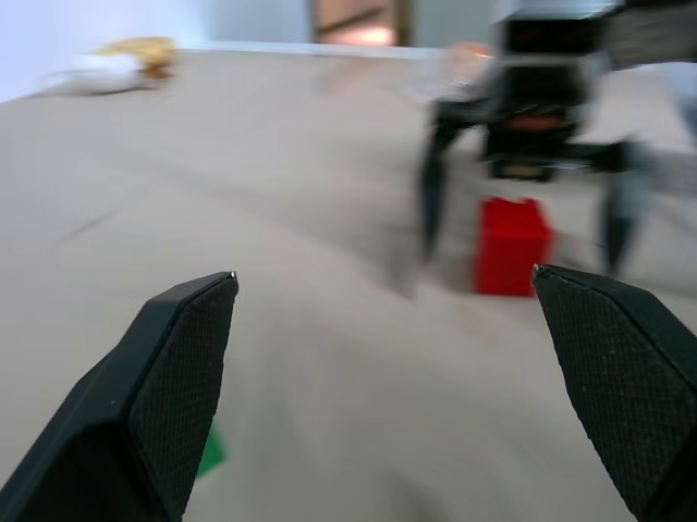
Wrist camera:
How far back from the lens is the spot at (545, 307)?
0.096 m

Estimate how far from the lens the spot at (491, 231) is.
0.196 m

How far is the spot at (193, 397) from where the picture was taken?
0.073 m

